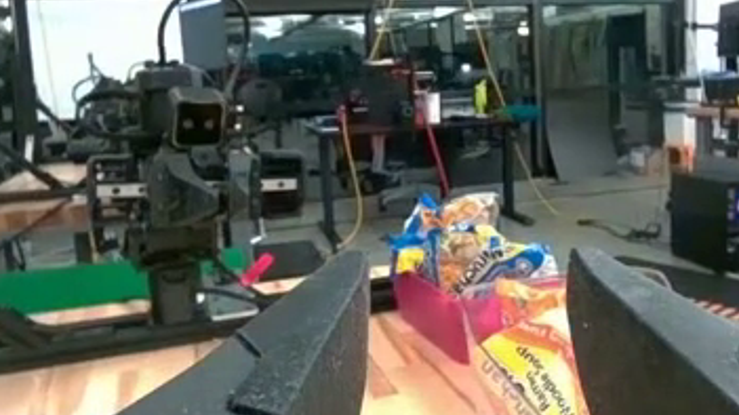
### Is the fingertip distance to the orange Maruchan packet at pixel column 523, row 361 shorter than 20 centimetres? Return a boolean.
false

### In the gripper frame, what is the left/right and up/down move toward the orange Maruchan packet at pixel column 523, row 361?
right by 6.1 centimetres and down by 23.7 centimetres

